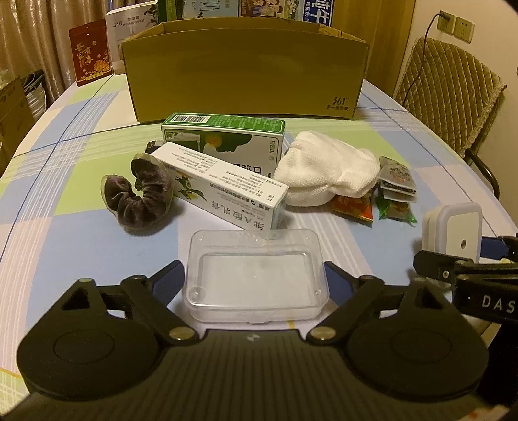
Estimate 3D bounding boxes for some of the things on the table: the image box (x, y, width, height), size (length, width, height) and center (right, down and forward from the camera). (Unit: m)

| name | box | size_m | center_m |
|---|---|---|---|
| brown velvet scrunchie | [101, 154, 72, 75] | [0.057, 0.044, 0.048] | [-0.099, -0.010, 0.184] |

